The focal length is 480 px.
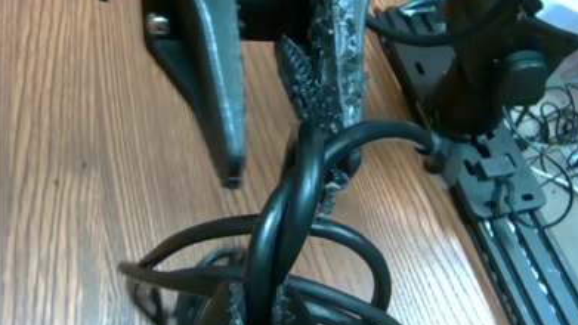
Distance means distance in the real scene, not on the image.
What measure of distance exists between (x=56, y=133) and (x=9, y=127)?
0.042 m

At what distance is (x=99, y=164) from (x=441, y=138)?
0.298 metres

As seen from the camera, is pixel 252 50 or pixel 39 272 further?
pixel 252 50

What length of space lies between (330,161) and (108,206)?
0.326 m

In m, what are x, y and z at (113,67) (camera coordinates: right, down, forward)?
(-0.172, -0.093, 0.456)

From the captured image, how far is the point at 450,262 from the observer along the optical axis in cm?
40.4

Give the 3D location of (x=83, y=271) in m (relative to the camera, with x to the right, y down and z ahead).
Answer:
(-0.156, 0.082, 0.360)

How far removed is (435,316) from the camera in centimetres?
38.0

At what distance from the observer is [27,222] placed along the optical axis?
1.218 ft

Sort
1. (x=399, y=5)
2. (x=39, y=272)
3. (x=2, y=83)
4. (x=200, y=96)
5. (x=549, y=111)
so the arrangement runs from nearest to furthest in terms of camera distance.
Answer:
(x=200, y=96)
(x=39, y=272)
(x=2, y=83)
(x=399, y=5)
(x=549, y=111)

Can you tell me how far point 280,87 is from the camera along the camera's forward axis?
0.468m

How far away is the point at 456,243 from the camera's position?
413 mm

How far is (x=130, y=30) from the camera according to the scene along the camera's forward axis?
48.1cm

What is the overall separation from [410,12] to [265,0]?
0.398 meters

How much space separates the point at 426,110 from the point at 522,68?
123 millimetres

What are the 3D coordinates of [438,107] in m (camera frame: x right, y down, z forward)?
(0.130, -0.049, 0.425)

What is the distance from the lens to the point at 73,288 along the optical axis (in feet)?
1.156

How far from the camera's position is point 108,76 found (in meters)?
0.450

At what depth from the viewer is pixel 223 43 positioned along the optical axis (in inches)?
4.08

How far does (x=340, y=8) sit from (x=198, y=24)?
0.032 meters

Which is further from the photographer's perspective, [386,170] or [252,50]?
[252,50]

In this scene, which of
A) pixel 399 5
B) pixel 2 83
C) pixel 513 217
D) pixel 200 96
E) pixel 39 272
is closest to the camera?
pixel 200 96
